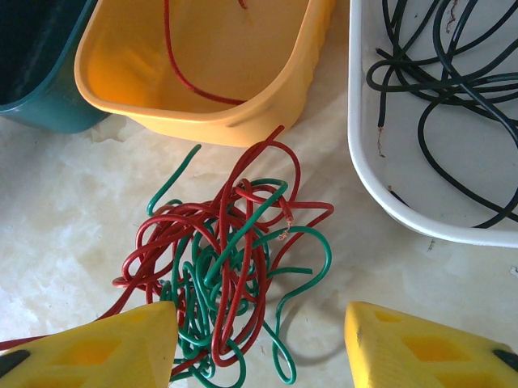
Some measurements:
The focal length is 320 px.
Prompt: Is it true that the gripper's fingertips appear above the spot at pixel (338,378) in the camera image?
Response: Yes.

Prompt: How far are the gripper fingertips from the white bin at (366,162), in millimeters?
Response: The white bin at (366,162) is 81 millimeters away.

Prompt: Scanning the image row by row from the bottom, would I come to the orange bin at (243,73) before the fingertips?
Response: No.

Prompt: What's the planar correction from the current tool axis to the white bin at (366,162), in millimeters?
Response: Aligning the claw with the white bin at (366,162) in the gripper frame takes 46 millimeters to the right and 26 millimeters up.

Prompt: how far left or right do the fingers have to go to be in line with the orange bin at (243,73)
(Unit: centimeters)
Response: For the orange bin at (243,73): 1.2 centimeters to the left.

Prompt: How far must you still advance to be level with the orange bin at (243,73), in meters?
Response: That'd be 0.198 meters.

